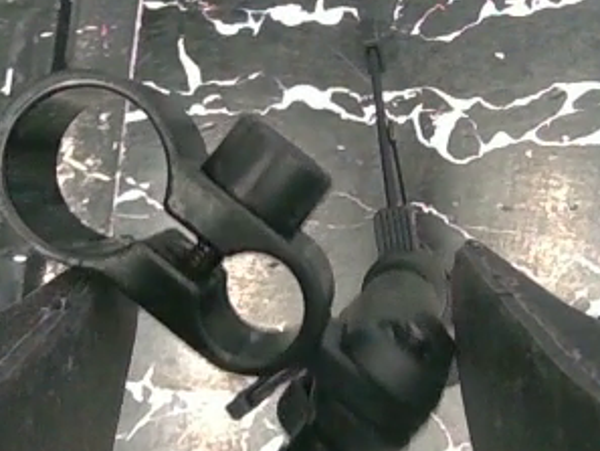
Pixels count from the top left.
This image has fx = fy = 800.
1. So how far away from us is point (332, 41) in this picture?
31 centimeters
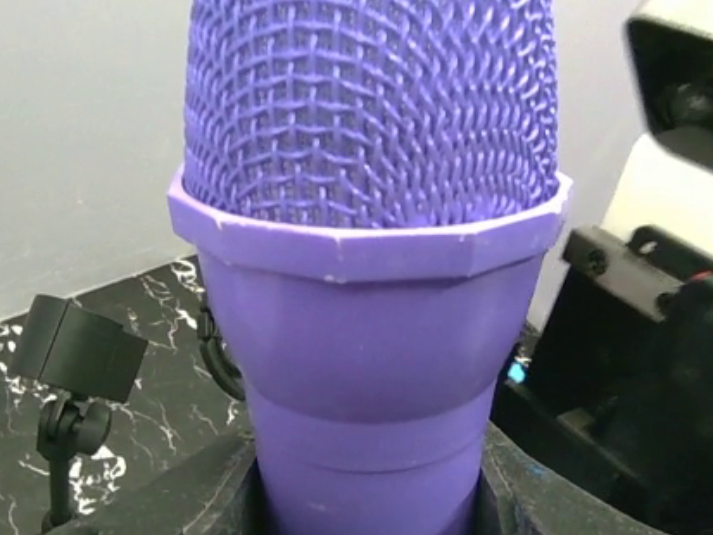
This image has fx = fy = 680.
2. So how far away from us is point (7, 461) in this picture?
60 centimeters
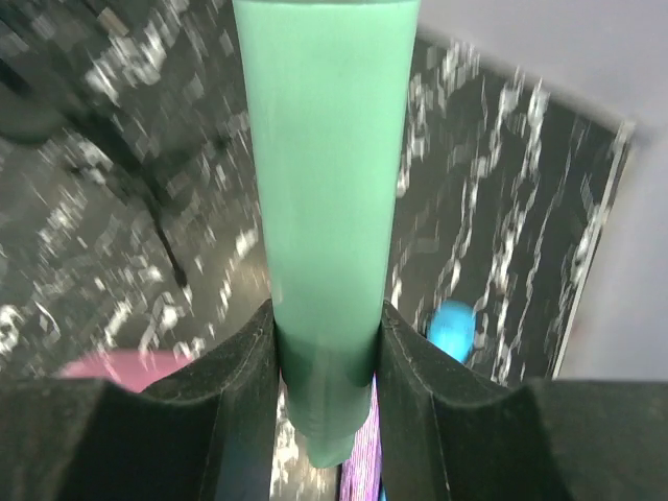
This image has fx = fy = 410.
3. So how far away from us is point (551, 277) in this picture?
49 centimeters
